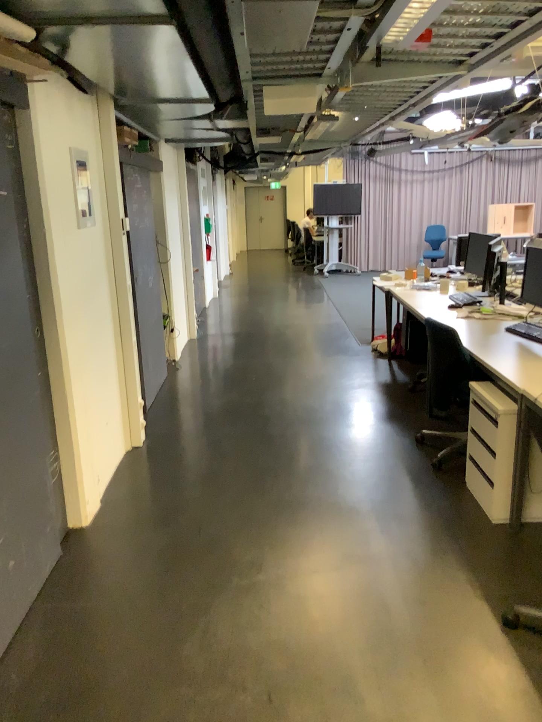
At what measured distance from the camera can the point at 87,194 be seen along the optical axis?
11.0ft

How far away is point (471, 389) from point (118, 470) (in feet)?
7.12

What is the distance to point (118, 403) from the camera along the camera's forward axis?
3.93 m

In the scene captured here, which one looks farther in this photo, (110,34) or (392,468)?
(392,468)

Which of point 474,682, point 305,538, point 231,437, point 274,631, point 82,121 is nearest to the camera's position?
point 474,682

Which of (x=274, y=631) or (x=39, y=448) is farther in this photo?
(x=39, y=448)

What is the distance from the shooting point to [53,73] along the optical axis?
227cm

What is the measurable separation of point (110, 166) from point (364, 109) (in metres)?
1.62

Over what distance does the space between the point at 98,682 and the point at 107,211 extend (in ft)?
8.63

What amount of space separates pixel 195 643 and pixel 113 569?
642 mm

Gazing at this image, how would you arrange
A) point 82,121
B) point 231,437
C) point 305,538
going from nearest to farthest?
point 305,538 < point 82,121 < point 231,437

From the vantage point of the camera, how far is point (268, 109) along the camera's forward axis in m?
2.88

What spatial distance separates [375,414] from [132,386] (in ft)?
5.95

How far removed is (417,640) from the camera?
2.23 metres

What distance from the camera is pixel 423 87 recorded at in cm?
292

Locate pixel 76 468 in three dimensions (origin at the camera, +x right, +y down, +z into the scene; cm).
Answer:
(-96, 57, 297)

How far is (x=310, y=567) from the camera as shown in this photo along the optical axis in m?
2.69

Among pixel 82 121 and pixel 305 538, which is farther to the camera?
pixel 82 121

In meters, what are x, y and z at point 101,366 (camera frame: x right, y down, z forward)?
(-0.99, 0.08, 3.54)

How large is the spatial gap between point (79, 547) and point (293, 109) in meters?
2.37

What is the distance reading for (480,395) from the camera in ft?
9.86

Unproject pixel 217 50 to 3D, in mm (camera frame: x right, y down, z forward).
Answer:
(-213, -1230, 2436)

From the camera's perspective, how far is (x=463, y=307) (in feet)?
14.3
